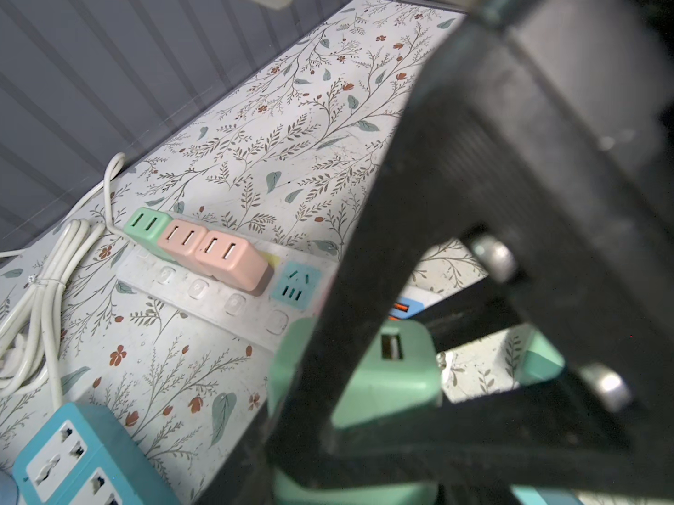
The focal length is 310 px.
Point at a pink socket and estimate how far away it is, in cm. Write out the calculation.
Location: (227, 257)
Edge pixels: (199, 243), (263, 275)
Size in the image = √((263 − 199)² + (275 − 243)²) = 72 px
Real size ≈ 5.1 cm
Distance = focal length × real size ÷ size in the image = 310 × 5.1 ÷ 72 = 22.0 cm
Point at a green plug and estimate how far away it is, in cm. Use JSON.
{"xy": [396, 377], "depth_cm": 6.7}
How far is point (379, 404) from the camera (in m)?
0.07
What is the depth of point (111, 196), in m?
0.41
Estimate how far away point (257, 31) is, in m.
0.52
